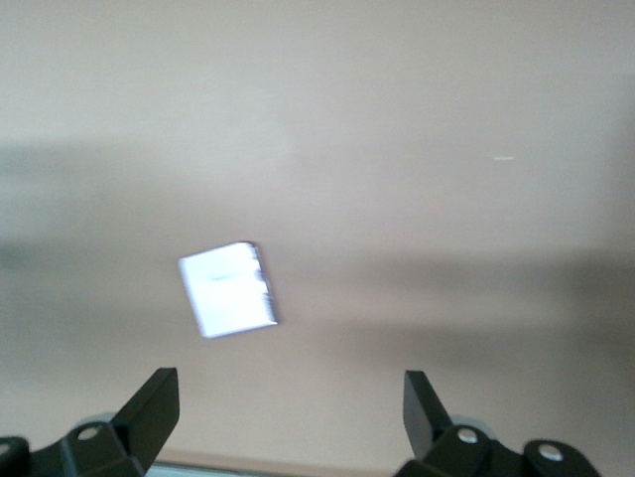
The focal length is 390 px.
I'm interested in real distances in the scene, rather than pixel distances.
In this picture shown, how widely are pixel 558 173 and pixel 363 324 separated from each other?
8.84 inches

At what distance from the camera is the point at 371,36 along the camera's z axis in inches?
13.75

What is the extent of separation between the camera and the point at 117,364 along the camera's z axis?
423mm

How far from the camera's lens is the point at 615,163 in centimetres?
33.1

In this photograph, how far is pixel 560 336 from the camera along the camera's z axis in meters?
0.354

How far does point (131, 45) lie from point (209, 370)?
34.3 centimetres

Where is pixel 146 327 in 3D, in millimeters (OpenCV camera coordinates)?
(-188, 94, 413)

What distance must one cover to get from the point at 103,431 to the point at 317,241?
280 mm

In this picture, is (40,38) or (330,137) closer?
(330,137)

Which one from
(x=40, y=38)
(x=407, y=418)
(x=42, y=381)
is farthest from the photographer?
(x=42, y=381)

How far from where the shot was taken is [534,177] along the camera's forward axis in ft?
1.123

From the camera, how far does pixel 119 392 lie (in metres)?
0.426

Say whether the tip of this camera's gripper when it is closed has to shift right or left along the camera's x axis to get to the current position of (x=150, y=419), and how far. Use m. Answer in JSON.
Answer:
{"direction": "left", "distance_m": 0.044}

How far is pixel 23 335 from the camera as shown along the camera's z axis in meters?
0.436

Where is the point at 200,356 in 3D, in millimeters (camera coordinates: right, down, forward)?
(-127, 124, 407)

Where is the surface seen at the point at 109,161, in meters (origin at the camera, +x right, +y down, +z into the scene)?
(-0.220, -0.082, 0.398)

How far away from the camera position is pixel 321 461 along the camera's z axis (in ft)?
1.316

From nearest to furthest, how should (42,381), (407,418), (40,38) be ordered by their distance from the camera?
(407,418) → (40,38) → (42,381)

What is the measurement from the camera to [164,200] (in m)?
0.394

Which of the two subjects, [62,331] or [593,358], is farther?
[62,331]

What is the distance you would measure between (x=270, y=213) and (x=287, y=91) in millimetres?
117

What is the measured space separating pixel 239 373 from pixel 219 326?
0.054 metres

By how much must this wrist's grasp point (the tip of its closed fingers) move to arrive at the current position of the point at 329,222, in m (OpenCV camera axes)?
(0.020, -0.077, 0.209)

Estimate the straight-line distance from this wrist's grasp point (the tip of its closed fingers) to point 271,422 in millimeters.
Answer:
278

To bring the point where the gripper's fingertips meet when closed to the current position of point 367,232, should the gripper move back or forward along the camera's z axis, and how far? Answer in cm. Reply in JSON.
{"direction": "forward", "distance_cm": 20.5}

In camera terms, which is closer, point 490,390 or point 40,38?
point 490,390

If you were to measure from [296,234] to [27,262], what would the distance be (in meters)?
0.309
